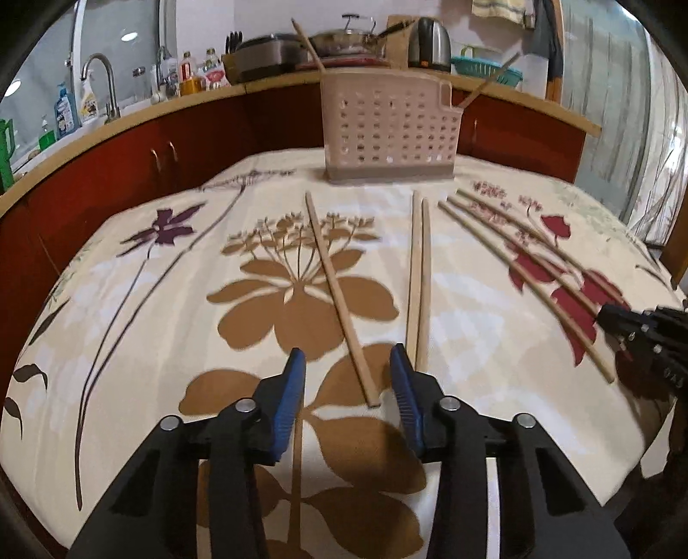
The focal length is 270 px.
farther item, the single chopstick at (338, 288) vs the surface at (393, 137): the surface at (393, 137)
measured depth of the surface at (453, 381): 13 centimetres
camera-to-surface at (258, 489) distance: 9 centimetres
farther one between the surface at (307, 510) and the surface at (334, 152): the surface at (334, 152)
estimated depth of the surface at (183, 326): 16 centimetres
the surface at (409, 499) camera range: 8 centimetres
